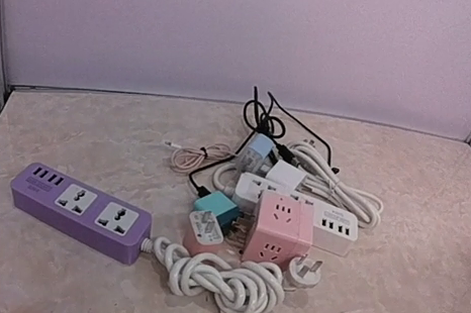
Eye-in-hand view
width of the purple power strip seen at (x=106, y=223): 6 cm
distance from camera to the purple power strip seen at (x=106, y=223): 34 cm
